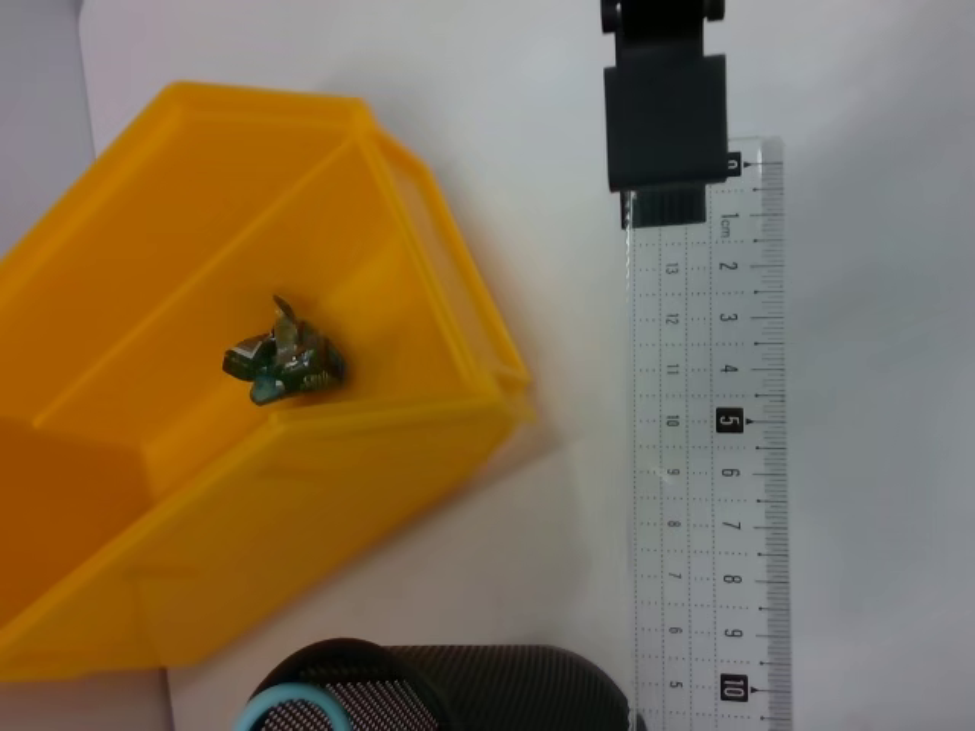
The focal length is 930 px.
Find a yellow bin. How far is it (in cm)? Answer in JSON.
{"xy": [174, 509], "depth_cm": 26.4}
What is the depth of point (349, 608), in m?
0.372
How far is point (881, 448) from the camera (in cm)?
27.6
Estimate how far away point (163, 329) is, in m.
0.394
